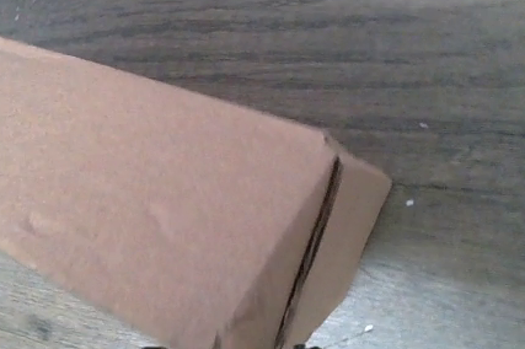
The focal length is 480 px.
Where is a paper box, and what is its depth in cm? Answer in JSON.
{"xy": [209, 220], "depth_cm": 9.9}
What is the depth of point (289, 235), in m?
0.095
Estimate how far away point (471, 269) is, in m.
0.165
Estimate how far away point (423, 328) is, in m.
0.172
